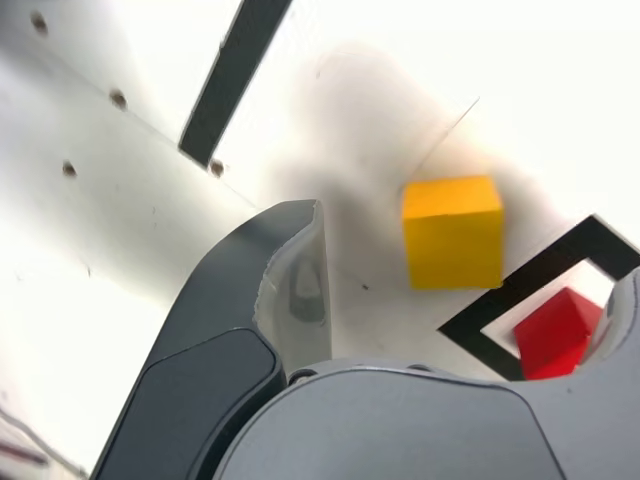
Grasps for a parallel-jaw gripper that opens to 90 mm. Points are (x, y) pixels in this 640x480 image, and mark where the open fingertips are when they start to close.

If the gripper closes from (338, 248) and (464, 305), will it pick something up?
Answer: No

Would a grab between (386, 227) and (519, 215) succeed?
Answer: Yes

